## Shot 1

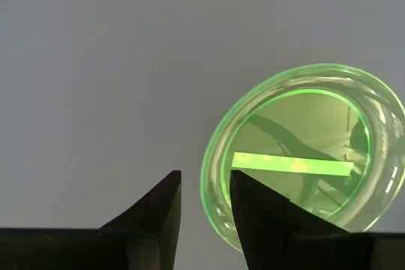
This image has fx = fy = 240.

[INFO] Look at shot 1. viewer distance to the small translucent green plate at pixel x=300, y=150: 7.5 inches.
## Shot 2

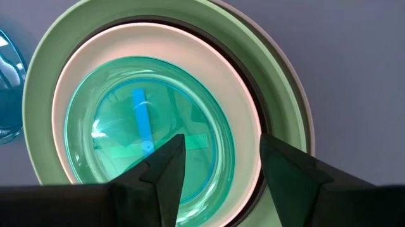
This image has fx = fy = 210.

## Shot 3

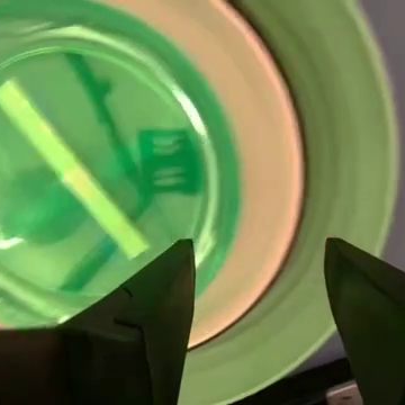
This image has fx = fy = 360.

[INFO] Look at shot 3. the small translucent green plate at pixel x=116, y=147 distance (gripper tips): 4.0 inches.
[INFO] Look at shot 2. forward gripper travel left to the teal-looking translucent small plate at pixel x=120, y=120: 3.1 inches.
